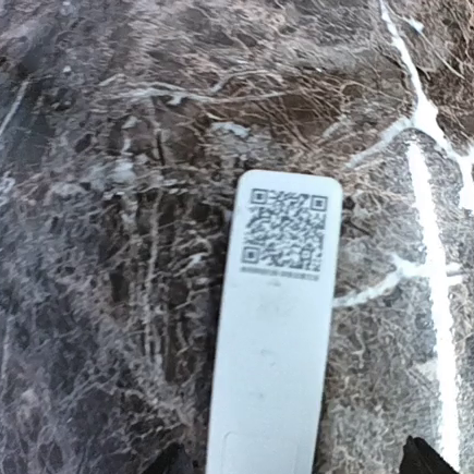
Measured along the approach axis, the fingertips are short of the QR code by 5.1 cm.
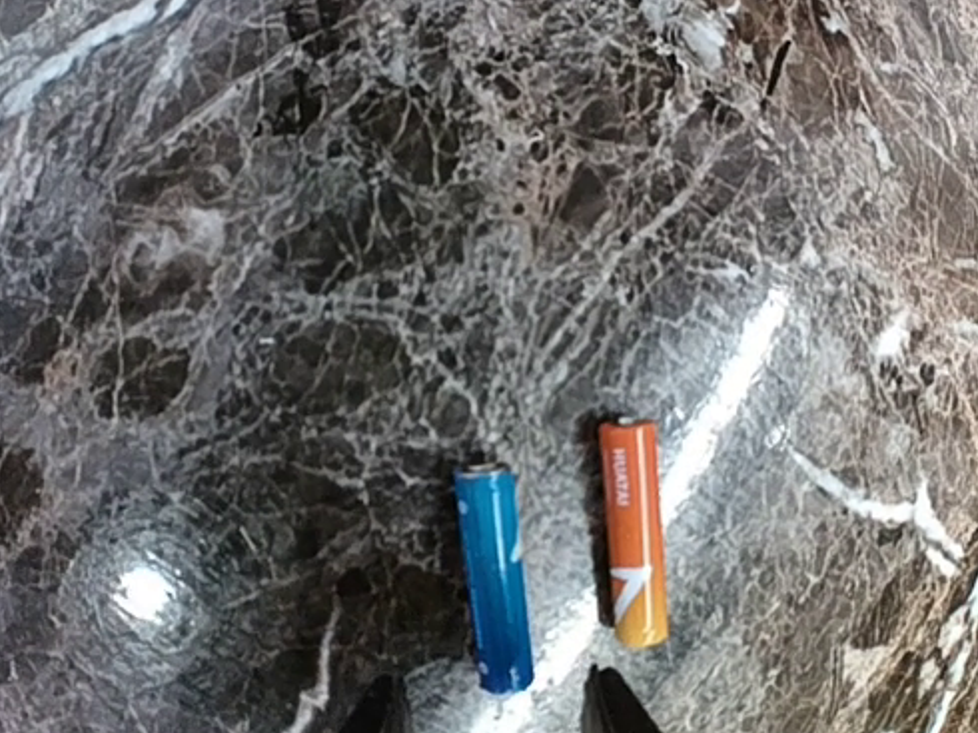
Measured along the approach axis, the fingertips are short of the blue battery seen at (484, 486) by 3.0 cm.
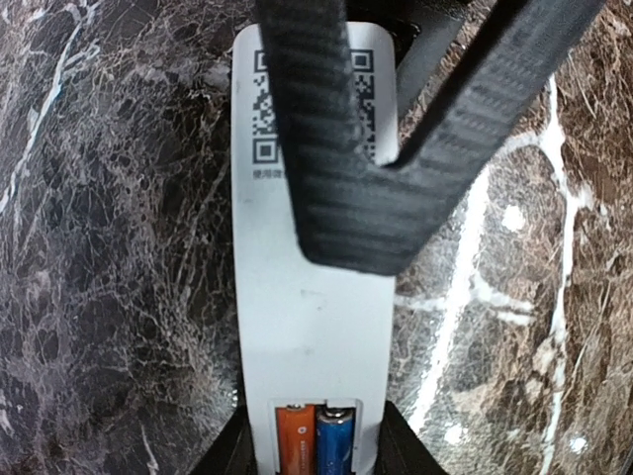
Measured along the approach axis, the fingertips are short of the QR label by 0.6 cm.
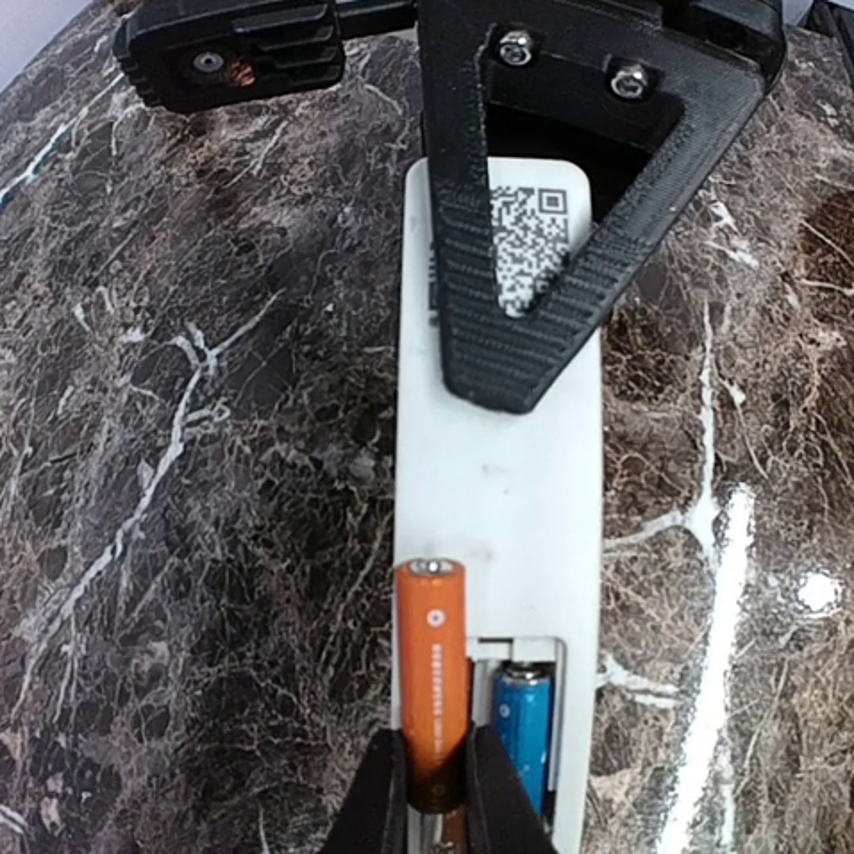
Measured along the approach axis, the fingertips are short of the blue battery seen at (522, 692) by 0.8 cm.
